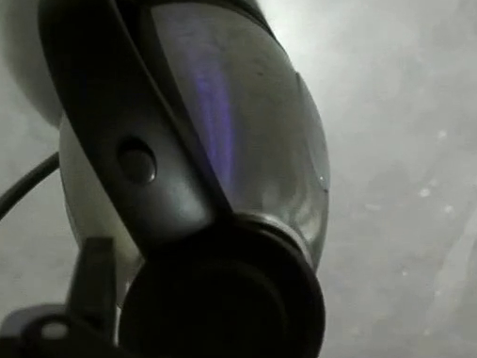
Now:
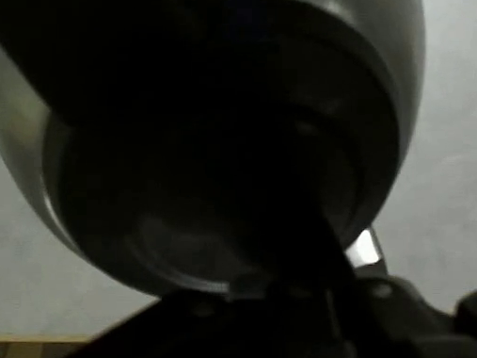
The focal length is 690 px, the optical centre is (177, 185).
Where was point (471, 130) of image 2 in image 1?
[348, 227]
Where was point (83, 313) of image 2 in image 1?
hidden
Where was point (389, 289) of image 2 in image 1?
on the gripper
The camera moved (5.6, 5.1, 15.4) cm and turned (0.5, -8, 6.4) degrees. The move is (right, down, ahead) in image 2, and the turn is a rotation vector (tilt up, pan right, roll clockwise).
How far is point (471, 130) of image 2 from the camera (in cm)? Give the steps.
Match in image 1: (348, 227)
Lens distortion: small
With the camera's turn undone = (348, 227) rotated by (-0.5, 8, -6.4) degrees = (459, 209)
Parallax in y = 209 − 130 = 79 px
Pixels from centre = 209 − 185 = 24 px
Depth = (focal length × move down − pixels from centre × move ahead) ÷ parallax = (690 × 5.1 − 24 × 15.4) ÷ 79 = (3519 − 369.6) ÷ 79 = 3149.4 ÷ 79 = 39.9 cm
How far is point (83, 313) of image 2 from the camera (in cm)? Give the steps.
Match in image 1: hidden, so can't triangulate
Depth ≈ 46.8 cm
